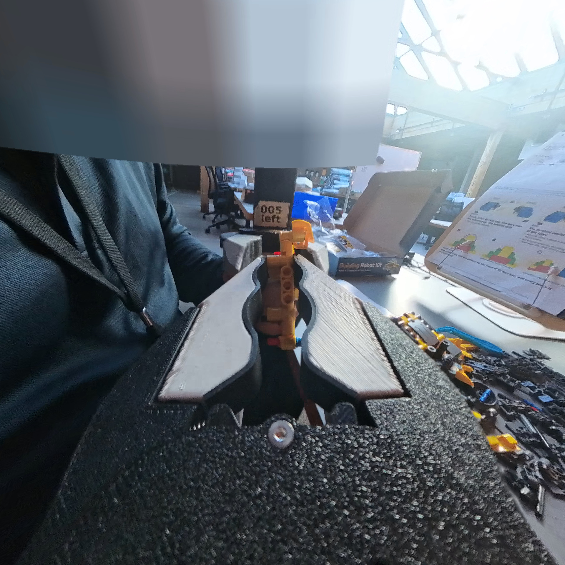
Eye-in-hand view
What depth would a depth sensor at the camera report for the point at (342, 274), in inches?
25.6 inches
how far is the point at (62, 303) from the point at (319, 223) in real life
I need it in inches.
32.0 inches
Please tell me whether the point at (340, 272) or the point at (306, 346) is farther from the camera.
the point at (340, 272)
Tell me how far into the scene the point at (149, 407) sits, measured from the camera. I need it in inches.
2.4 inches
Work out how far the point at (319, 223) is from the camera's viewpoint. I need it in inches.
34.6 inches
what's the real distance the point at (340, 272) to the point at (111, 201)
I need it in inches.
21.1 inches
